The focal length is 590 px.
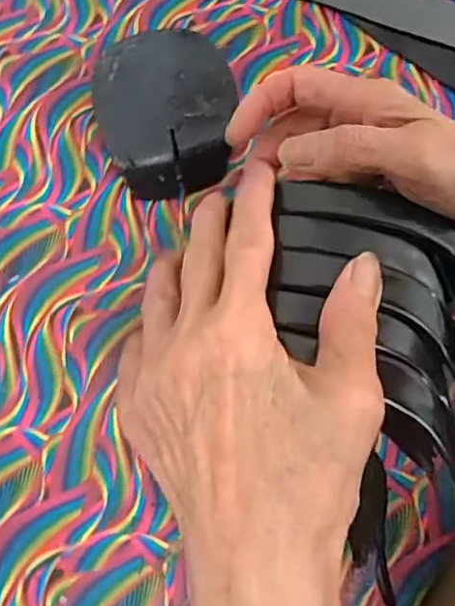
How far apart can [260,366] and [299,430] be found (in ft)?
0.081

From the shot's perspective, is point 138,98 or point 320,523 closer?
point 320,523

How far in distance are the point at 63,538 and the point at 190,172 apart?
0.687 ft

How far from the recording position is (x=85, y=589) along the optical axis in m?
0.303

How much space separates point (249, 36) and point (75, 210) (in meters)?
0.173

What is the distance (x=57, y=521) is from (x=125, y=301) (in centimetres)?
11.5

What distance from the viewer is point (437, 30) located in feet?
1.261

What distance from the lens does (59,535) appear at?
309mm

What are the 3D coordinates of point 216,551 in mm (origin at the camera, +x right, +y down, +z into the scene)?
(-4, 81, 208)

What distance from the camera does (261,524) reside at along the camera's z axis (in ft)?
0.666

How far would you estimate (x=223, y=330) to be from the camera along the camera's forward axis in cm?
21.8

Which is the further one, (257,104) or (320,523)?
(257,104)

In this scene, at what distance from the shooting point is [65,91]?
1.228 feet

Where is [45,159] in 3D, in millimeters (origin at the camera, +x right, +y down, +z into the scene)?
(-115, -91, 361)

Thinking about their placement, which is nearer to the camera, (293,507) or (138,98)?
(293,507)

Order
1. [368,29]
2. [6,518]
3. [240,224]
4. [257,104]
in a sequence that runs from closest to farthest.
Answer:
1. [240,224]
2. [257,104]
3. [6,518]
4. [368,29]

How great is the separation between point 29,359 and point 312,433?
187 mm

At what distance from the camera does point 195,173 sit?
1.171 feet

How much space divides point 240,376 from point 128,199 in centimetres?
17.8

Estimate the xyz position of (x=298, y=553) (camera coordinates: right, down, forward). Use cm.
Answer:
(2.3, 7.9, 20.1)

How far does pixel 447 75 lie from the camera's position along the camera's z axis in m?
0.397

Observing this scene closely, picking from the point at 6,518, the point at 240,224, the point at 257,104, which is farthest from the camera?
the point at 6,518

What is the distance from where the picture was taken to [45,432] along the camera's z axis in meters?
0.321
